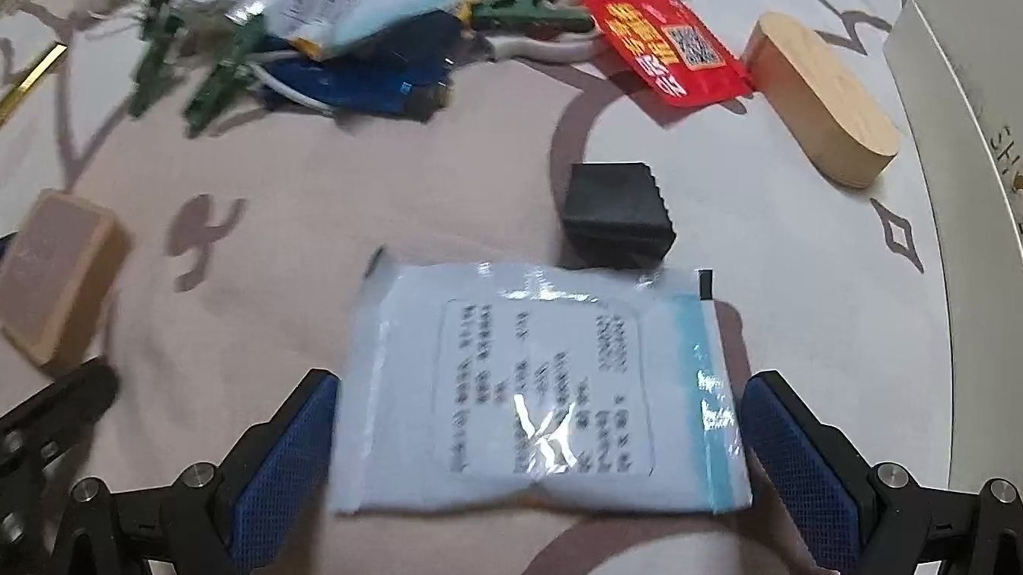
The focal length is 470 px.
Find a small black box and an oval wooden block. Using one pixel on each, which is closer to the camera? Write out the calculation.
Small black box: at (615, 215), depth: about 12.0 cm
Oval wooden block: at (839, 126), depth: about 14.9 cm
Comparison: 12.0 < 14.9
Closer to the camera: small black box
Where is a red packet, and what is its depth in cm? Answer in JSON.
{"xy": [657, 33], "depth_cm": 17.5}
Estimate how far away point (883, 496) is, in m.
0.056
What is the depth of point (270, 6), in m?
0.157
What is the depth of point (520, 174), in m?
0.148
